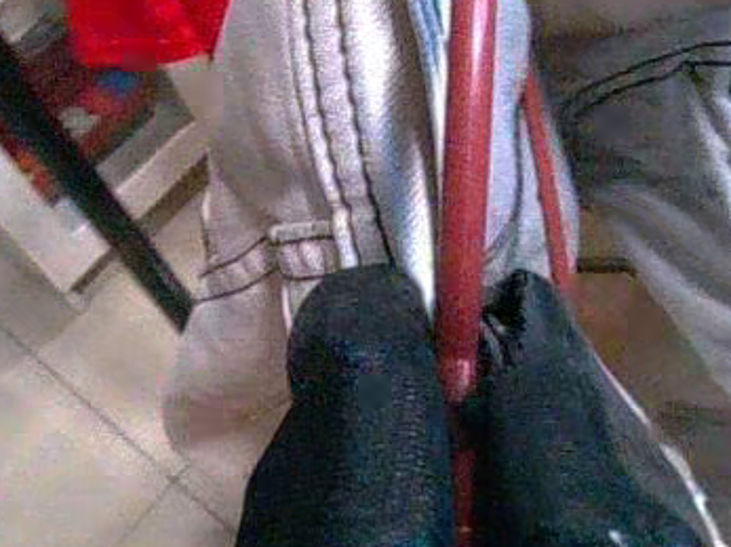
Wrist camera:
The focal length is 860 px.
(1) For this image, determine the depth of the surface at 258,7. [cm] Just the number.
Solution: 11.5
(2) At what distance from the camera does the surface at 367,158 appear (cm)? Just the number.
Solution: 10.0
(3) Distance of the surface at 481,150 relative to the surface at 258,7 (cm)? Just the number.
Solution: 4.9
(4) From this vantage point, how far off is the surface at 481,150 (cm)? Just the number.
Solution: 8.1
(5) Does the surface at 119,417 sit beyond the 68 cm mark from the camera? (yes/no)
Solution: yes
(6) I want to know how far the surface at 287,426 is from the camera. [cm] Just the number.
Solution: 7.3
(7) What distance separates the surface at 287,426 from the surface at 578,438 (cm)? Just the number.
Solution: 2.4
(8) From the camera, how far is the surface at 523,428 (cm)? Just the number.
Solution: 6.9
